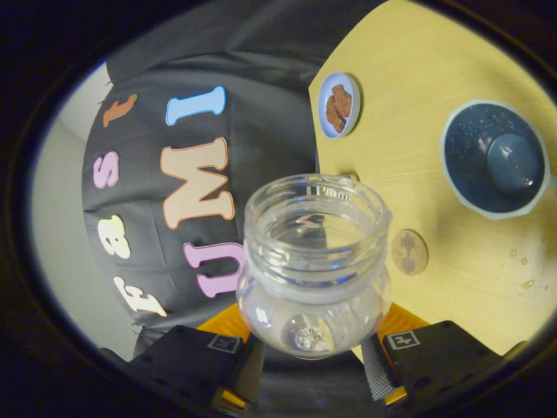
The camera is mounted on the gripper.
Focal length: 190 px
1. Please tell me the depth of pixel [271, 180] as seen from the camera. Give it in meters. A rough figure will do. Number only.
0.73
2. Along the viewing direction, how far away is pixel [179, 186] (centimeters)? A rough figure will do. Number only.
70
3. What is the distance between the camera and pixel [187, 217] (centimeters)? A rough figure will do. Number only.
71
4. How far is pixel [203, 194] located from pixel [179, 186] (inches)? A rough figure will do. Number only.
5
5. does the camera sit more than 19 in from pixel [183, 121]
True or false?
True.
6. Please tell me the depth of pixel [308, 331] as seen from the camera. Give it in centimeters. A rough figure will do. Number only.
7
